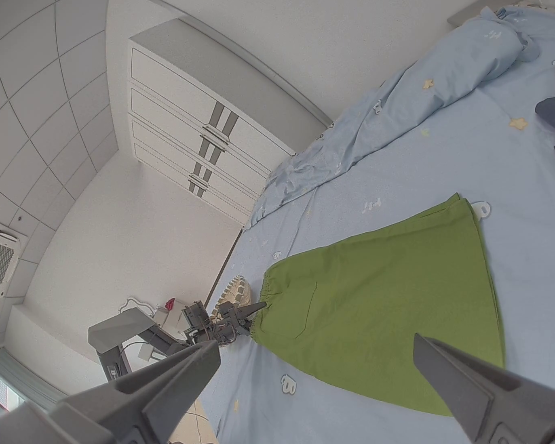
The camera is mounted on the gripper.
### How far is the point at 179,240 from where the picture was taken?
3.27 metres

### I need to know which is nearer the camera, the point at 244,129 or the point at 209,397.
The point at 209,397

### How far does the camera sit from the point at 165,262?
3.15 metres

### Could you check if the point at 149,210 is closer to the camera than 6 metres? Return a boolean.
True

